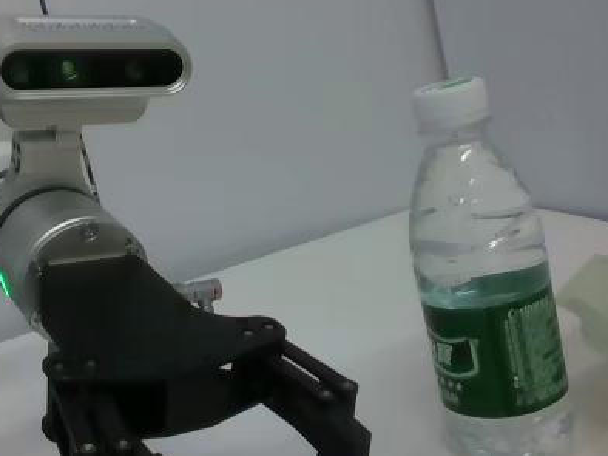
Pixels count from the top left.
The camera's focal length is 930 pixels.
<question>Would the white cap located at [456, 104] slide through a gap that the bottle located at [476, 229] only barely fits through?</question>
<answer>Yes</answer>
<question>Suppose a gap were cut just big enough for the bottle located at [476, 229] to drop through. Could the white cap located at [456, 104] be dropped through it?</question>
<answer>Yes</answer>
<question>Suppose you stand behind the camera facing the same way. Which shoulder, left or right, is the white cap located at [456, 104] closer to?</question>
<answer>Right</answer>
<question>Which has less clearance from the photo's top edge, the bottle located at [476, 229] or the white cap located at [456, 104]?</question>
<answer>The white cap</answer>
